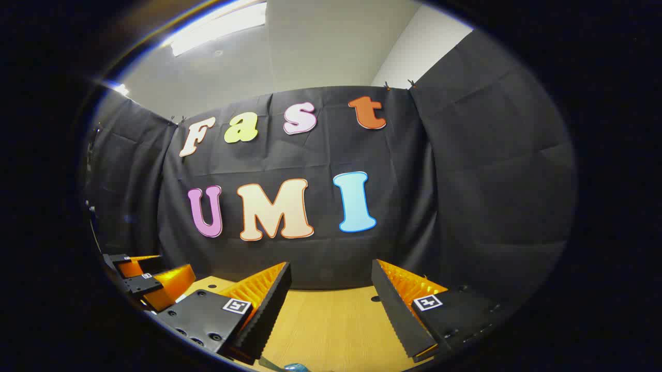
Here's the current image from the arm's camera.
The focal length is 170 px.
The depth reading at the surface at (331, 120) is 87.9 cm.
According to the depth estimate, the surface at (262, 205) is 75.2 cm from the camera.
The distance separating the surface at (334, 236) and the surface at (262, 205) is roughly 38.1 cm.
